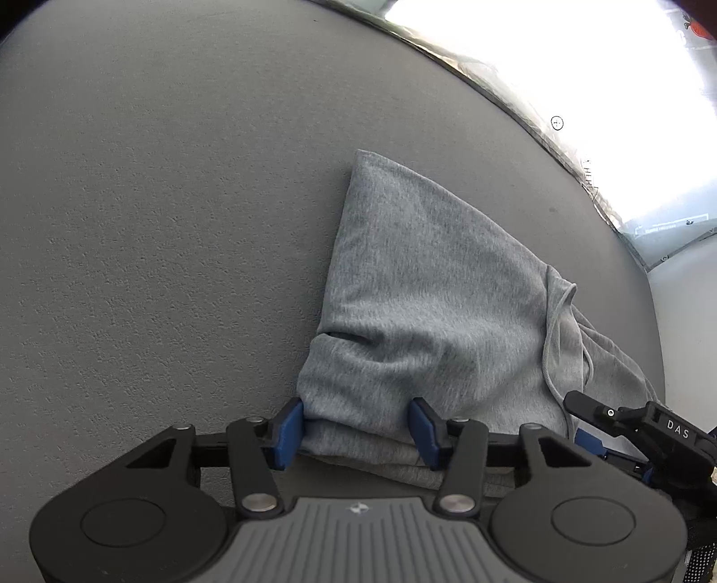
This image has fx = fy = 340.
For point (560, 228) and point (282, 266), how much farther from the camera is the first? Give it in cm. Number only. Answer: 23.0
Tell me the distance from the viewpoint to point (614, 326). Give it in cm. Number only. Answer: 43.5
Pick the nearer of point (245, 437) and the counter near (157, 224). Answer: point (245, 437)
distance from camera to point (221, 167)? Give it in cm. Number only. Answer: 17.9
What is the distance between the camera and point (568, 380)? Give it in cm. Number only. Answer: 24.1
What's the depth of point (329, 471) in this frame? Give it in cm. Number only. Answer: 15.6
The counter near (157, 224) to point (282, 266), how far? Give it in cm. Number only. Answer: 7.7
